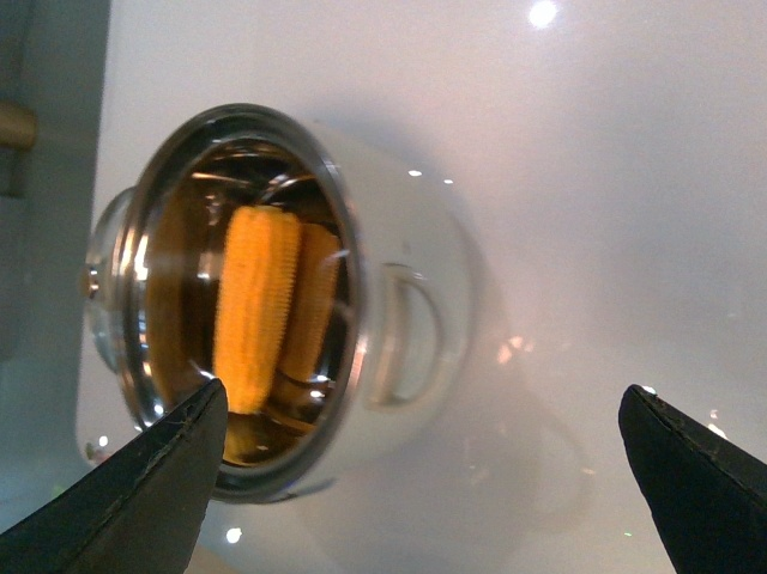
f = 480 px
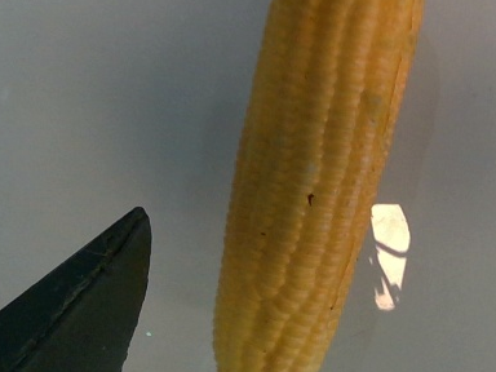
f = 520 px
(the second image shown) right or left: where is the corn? right
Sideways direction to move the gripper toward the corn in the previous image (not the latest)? left
